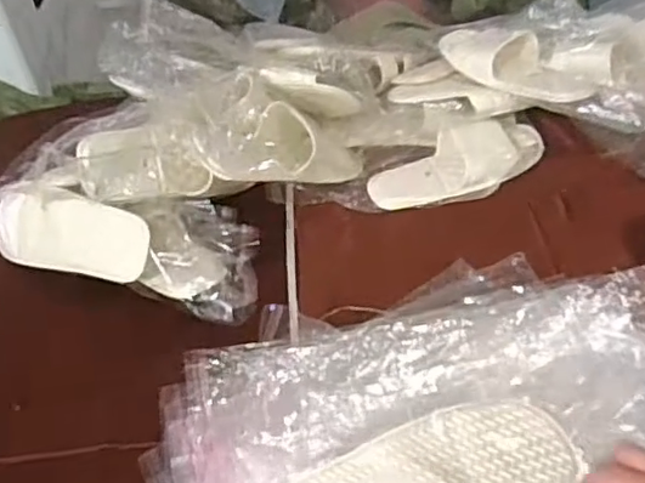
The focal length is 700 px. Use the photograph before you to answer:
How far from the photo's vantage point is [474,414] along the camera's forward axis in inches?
22.02

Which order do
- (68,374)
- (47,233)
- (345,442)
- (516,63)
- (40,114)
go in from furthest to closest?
(40,114) > (516,63) > (47,233) > (68,374) > (345,442)

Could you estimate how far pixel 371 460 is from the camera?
0.567 metres

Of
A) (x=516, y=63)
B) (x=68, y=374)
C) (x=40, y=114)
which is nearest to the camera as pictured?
(x=68, y=374)

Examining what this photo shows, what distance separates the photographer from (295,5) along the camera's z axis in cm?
255.7

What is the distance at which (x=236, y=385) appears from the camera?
0.646 meters

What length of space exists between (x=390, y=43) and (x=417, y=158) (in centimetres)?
94.8

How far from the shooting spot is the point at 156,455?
662 millimetres

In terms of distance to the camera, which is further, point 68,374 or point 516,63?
point 516,63

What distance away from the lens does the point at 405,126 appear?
3.110 ft

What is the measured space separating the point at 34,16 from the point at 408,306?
4.111ft

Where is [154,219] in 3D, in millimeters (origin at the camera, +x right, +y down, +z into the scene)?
(-204, -27, 849)

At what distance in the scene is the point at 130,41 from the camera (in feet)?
2.802

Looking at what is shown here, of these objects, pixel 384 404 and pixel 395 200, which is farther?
pixel 395 200

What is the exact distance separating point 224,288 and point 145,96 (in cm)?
24.1

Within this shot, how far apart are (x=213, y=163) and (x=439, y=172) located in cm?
30.9

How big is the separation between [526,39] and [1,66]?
3.630 ft

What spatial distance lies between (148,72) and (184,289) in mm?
254

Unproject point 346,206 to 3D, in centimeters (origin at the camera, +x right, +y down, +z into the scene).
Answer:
(3.1, -4.5, 89.8)

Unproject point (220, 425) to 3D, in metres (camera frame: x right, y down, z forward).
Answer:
(-0.092, 0.166, 0.627)

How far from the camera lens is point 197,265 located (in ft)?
2.745

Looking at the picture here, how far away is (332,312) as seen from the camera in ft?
2.458
